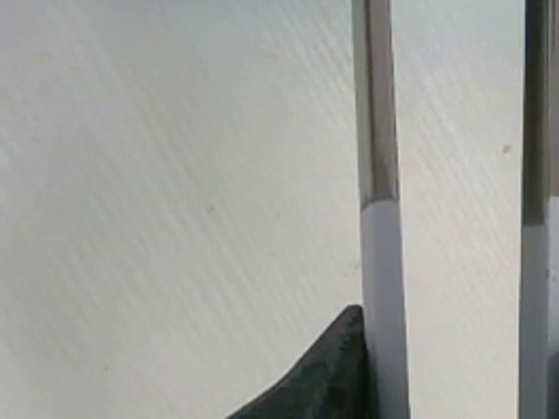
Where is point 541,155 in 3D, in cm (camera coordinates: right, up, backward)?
(3.6, 0.8, -12.3)

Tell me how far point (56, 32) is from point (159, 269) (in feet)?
0.245

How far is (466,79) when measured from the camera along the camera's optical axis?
302 mm

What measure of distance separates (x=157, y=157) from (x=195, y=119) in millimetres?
16

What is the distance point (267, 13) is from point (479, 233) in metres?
0.104

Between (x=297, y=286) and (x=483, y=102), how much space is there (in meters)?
0.088

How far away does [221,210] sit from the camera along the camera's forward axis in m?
0.293

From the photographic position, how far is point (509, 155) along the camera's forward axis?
0.311 meters

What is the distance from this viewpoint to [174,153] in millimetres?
286

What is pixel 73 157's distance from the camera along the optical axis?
28.0cm

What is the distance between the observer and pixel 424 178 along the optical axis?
30.6cm

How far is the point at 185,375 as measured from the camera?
302 mm

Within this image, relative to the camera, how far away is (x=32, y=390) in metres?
0.292

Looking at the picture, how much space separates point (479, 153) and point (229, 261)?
9.1cm

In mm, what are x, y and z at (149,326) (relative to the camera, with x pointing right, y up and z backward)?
(-38, -36, -296)

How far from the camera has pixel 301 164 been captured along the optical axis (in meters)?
0.296

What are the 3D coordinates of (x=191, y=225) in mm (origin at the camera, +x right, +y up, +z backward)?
(-25, -5, -292)
